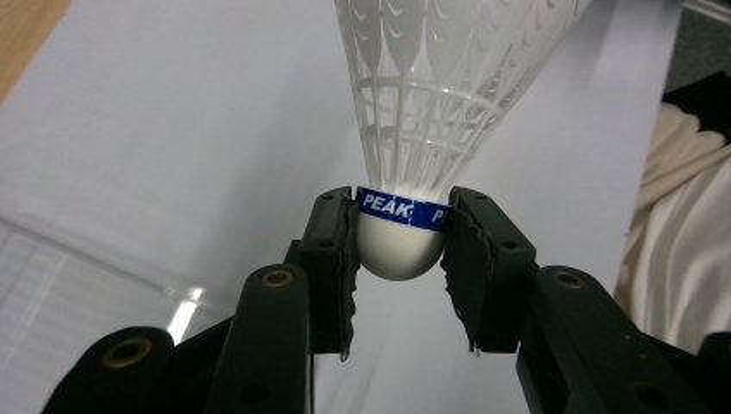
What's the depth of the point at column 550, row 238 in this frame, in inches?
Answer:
About 11.4 in
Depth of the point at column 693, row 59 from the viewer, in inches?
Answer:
About 43.0 in
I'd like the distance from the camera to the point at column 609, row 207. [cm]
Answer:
About 29.7 cm
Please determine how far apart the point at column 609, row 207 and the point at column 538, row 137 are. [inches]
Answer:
About 3.1 in
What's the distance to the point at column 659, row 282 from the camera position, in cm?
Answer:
About 32.0 cm
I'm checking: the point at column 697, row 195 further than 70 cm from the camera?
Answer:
No
